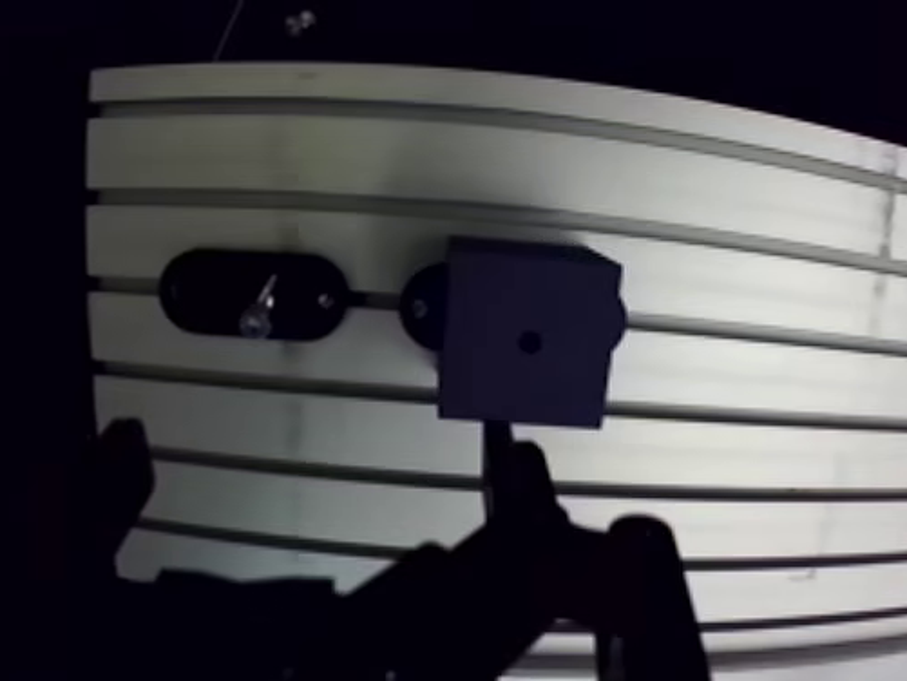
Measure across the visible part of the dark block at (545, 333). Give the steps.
True span ≈ 7.5 cm
Edges: (446, 327), (617, 339)
Span in pixels = sqrt((617 - 446)^2 + (339 - 327)^2) = 171 px
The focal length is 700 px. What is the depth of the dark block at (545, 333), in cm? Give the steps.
Depth = focal length * true span / span in pixels = 700 * 7.5 / 171 = 30.7 cm
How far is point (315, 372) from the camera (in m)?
0.376
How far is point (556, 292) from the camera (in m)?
0.293
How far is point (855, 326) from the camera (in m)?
0.363
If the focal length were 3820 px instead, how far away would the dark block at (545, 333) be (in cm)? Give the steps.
Depth = focal length * true span / span in pixels = 3820 * 7.5 / 171 = 167.5 cm
